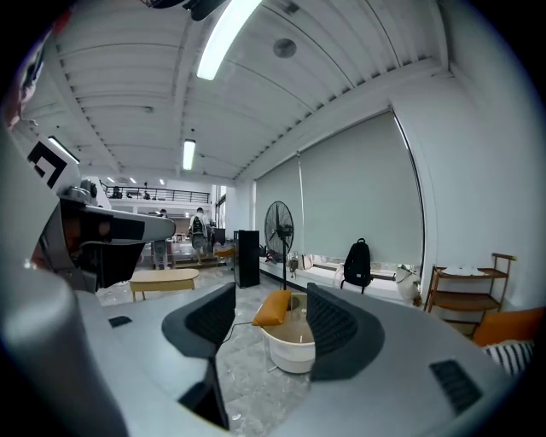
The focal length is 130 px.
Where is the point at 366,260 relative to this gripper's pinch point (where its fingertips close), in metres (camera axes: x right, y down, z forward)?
(1.025, 0.386, 1.080)

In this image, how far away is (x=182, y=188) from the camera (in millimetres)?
4706

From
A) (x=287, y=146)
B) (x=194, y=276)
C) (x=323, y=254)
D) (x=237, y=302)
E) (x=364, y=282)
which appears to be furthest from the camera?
(x=287, y=146)

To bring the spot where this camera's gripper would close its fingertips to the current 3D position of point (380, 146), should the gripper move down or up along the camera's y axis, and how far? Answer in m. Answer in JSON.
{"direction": "up", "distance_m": 0.946}

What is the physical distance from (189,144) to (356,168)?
2.516m

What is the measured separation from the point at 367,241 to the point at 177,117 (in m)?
3.000

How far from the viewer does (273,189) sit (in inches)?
112.71

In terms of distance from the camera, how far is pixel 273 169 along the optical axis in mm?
2888

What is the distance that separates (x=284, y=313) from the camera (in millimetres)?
649

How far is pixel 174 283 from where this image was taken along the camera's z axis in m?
1.188

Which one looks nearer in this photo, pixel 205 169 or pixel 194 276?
pixel 194 276

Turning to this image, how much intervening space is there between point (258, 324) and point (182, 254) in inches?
140.37

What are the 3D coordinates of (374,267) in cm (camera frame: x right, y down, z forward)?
(133.9, 62.4, 138.8)

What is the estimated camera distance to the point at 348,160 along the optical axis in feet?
4.984

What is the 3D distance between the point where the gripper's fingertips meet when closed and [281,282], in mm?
2440

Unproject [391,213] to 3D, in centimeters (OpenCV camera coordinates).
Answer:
(130.0, -7.2, 112.0)

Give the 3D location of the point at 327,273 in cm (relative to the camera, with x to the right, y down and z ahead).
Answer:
(77.0, 75.2, 166.6)

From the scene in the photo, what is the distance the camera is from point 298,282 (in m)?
1.930

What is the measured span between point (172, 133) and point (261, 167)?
6.530 feet

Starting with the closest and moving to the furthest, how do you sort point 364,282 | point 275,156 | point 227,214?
point 364,282 < point 275,156 < point 227,214

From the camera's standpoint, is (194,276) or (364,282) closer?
(364,282)

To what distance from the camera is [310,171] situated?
6.680 ft

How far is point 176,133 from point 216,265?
310.4 cm

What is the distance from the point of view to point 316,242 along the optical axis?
75.76 inches

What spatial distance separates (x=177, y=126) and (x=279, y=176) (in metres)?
2.103

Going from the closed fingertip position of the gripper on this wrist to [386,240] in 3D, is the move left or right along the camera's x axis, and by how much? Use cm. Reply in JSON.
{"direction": "right", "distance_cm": 126.9}

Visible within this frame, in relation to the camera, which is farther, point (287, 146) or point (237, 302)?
point (287, 146)
